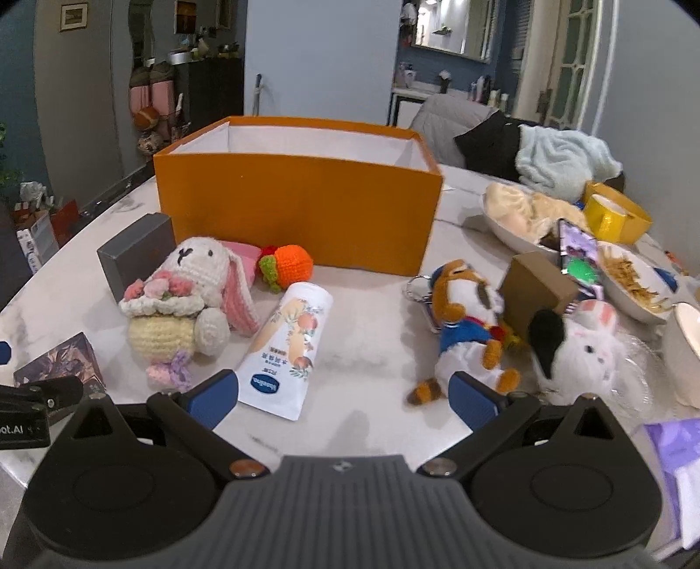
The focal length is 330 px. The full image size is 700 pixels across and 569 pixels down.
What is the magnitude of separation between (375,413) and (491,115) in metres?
1.038

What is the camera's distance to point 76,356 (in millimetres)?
193

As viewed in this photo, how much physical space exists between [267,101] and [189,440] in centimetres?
214.0

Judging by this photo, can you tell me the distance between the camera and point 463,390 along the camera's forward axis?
110 mm

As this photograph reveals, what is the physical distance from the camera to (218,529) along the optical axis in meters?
0.038

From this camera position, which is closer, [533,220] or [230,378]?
[230,378]

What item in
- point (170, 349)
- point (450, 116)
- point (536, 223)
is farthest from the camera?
point (450, 116)

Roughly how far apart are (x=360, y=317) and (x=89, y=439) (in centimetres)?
25.5

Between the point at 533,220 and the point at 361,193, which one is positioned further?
the point at 533,220

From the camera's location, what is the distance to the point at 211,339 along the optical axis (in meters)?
0.207

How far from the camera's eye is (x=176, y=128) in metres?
2.333

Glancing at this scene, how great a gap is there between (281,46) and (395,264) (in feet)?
6.289

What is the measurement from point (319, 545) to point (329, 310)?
10.33 inches

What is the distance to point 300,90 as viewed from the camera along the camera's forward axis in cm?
170.1

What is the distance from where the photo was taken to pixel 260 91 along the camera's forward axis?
65.87 inches

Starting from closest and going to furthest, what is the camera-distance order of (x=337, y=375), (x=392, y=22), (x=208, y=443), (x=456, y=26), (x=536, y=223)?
(x=208, y=443), (x=337, y=375), (x=536, y=223), (x=392, y=22), (x=456, y=26)

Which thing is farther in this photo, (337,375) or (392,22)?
(392,22)

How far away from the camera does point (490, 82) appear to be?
1894 millimetres

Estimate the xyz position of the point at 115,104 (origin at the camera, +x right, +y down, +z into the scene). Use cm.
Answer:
(-181.8, -150.4, 176.6)

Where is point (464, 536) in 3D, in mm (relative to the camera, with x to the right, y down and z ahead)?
(18, 36, 37)

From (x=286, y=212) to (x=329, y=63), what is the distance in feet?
5.923

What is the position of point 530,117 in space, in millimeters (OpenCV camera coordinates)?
(1158, -1113, 1598)

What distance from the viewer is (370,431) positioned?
212 mm
